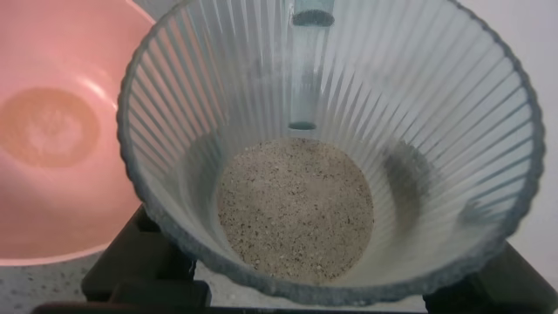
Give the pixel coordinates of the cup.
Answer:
(436, 113)

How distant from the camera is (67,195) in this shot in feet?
0.587

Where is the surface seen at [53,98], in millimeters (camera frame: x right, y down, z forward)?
(-149, -41, 187)

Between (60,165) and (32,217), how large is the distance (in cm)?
4.3

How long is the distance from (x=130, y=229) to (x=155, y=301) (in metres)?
0.026

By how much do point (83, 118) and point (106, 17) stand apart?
7.1 cm

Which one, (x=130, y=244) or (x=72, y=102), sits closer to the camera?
(x=130, y=244)

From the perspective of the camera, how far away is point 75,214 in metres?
0.171

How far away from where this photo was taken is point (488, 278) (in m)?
0.071

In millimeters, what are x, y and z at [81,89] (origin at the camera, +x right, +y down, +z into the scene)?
(-136, -49, 195)

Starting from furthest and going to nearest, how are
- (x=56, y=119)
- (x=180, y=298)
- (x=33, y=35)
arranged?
(x=56, y=119), (x=33, y=35), (x=180, y=298)

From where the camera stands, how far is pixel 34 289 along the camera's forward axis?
7.07 inches

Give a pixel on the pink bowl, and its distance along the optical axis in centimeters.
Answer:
(52,131), 18.6 centimeters

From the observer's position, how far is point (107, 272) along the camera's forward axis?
0.069 meters

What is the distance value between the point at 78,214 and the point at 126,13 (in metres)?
0.125

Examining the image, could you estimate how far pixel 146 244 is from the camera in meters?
0.077

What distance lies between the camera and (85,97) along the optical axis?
7.76 inches

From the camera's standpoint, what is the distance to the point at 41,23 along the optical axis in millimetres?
164

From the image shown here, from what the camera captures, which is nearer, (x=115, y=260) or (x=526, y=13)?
(x=115, y=260)
